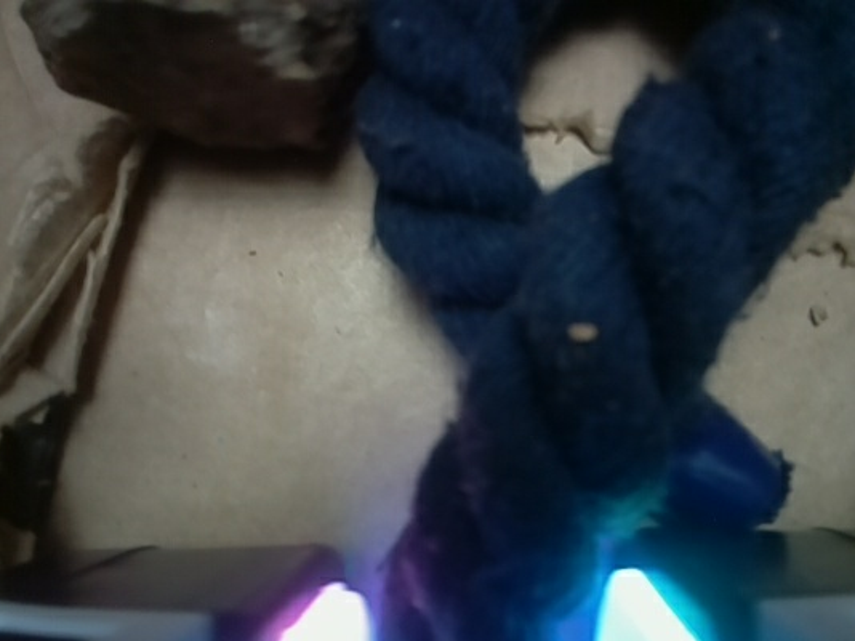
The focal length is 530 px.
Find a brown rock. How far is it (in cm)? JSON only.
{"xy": [228, 72], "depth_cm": 4.4}
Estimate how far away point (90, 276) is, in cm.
5.7
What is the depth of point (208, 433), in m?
0.059
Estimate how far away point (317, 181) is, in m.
0.060
